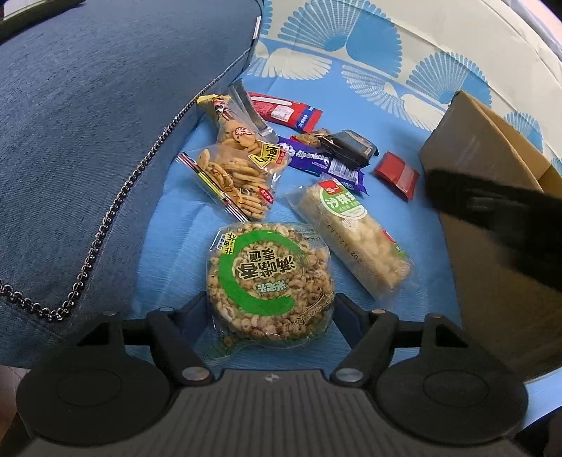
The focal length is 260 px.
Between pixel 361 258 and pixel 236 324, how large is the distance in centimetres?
10.5

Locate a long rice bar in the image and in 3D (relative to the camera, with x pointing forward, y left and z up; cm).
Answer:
(351,236), at (18.7, -5.7, -0.1)

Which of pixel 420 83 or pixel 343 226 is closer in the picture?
pixel 343 226

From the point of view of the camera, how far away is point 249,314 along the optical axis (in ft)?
0.414

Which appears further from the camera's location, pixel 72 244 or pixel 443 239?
pixel 443 239

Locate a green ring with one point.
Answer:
[269,281]

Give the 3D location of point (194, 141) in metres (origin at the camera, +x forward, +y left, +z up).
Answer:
(0.265, 0.087, 0.103)

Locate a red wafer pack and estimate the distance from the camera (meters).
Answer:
(285, 111), 0.300 meters

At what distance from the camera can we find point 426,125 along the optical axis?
427mm

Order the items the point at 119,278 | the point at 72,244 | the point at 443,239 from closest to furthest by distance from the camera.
the point at 72,244 → the point at 119,278 → the point at 443,239

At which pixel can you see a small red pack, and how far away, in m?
(397, 176), 0.281 m

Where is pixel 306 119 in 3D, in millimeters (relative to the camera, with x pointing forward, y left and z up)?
(303, -40, 144)

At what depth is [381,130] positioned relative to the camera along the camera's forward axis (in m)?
0.362

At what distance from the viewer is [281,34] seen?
1.426ft

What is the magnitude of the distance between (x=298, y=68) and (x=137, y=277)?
49.0 cm

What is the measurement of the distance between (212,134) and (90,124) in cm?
17.6

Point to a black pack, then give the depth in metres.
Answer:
(351, 146), 0.238 metres

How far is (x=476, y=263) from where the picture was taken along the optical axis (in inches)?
7.54

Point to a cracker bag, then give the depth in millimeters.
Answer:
[235,176], 192 millimeters

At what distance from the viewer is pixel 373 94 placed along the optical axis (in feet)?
1.480

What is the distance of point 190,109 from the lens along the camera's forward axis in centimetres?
24.7

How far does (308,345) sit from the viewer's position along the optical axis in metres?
0.159
